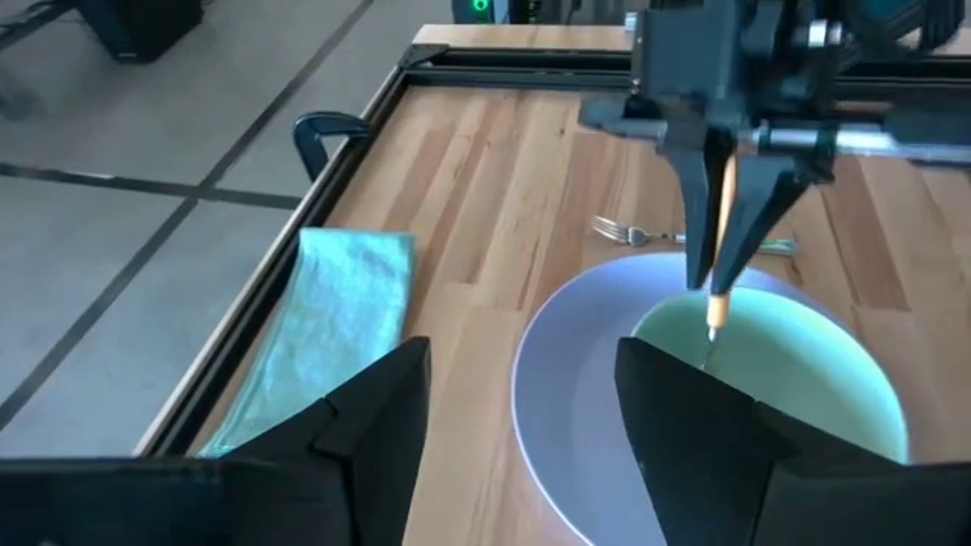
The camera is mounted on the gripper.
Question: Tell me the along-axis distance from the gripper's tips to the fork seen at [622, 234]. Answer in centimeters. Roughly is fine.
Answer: 36 centimeters

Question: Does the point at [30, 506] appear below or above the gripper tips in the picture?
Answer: below

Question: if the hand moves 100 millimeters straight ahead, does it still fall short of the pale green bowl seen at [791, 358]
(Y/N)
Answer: Y

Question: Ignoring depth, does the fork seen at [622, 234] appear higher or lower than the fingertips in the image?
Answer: higher

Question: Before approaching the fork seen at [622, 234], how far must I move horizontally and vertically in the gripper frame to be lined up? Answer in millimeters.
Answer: 116 millimeters to the right and 67 millimeters down

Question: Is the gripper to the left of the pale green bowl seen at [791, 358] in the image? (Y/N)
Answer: Y

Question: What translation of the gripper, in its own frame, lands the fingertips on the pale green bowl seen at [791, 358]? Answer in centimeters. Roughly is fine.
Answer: 19 centimeters to the right, 11 centimeters down and 19 centimeters forward

